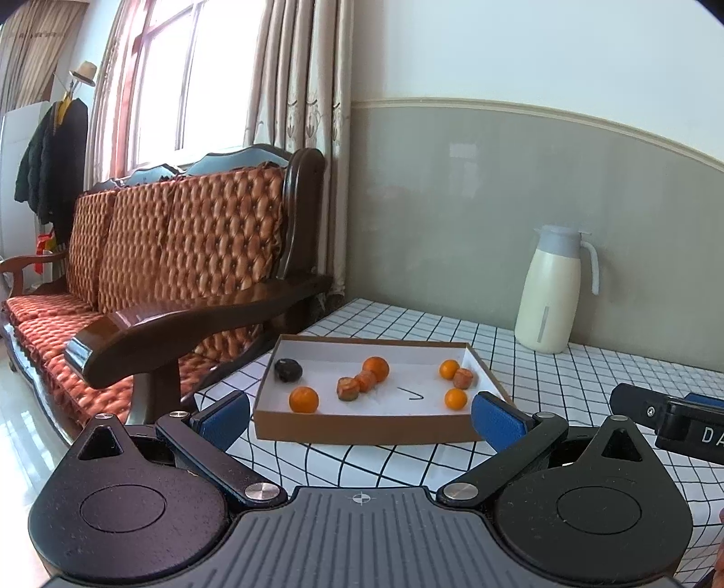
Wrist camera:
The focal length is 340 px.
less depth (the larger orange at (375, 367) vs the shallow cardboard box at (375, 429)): the shallow cardboard box
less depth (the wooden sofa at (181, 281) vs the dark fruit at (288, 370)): the dark fruit
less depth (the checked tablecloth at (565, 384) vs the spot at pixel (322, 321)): the checked tablecloth at (565, 384)
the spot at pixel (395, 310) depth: 85.7 centimeters
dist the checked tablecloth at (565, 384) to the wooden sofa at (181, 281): 100.5 centimeters
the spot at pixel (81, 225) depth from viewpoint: 123.7 centimeters
